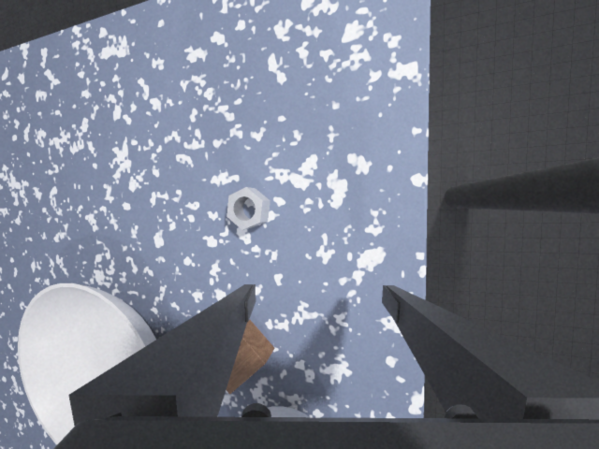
> Looking at this photo, is the nut at (239, 211) farther from the camera than the point at (76, 330)?
a. No
b. Yes
a
> Checking: how far is the block at (249, 356) from my camera right now?
a. 249 millimeters
b. 161 millimeters
c. 104 millimeters
b
> What's the range from the camera to the bowl at (73, 347)?
a. 711 millimeters
b. 399 millimeters
c. 1266 millimeters
d. 224 millimeters
d
